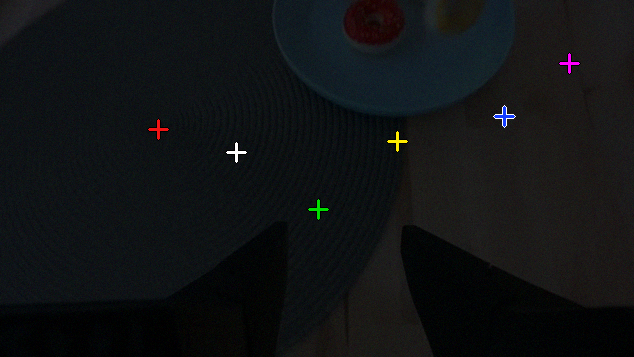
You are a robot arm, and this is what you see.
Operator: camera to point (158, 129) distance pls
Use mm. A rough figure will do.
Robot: Roughly 249 mm.
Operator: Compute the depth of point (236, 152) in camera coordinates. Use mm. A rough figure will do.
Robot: I'd estimate 238 mm.
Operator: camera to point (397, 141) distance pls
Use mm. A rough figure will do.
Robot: Roughly 232 mm.
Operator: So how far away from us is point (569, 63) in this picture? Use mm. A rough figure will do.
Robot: Around 244 mm.
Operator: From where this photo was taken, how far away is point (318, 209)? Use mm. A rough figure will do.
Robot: 218 mm from the camera.
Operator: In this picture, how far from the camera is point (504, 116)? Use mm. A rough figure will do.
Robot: Looks like 233 mm.
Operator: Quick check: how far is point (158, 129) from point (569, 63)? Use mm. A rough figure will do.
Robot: About 321 mm.
